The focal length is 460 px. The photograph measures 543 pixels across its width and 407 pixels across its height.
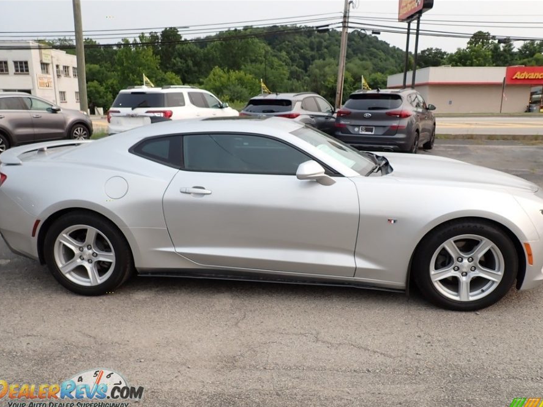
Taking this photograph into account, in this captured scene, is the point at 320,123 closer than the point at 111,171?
No

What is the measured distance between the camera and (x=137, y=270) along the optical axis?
3.84 m

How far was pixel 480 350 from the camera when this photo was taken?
117 inches

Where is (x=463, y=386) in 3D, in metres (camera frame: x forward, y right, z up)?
(2.62, 1.09, -1.04)

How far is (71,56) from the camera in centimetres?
6647

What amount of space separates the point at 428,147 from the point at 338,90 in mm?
12250

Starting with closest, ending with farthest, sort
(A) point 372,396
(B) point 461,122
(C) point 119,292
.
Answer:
1. (A) point 372,396
2. (C) point 119,292
3. (B) point 461,122

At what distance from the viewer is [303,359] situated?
2.91m

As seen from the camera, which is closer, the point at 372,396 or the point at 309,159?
the point at 372,396

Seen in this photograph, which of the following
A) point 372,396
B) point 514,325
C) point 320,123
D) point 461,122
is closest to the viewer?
point 372,396

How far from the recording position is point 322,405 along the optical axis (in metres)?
2.47

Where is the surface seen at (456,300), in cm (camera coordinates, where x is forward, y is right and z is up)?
(345, 138, -72)

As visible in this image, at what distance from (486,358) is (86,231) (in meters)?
3.11

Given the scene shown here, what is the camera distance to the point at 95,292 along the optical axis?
12.6 feet

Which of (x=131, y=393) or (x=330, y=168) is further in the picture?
(x=330, y=168)

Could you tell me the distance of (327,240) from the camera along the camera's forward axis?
3477mm

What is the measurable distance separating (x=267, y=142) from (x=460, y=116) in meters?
39.6

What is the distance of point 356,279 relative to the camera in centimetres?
351

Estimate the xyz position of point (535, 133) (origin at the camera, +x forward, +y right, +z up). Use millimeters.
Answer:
(16386, 9401, 2503)

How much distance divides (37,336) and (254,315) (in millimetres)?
1522

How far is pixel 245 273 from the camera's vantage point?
12.1ft

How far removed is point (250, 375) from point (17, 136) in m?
11.7

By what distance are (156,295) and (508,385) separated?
2.64 metres
